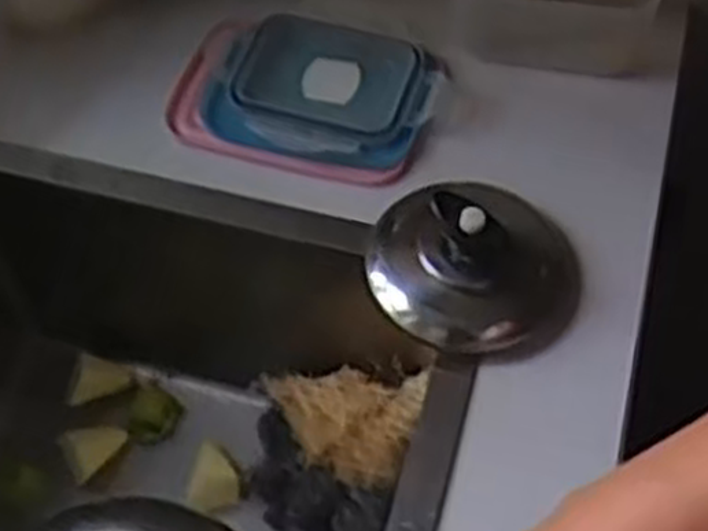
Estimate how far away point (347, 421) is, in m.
0.731
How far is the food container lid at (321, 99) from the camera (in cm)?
74.4
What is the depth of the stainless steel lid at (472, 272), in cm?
64.4
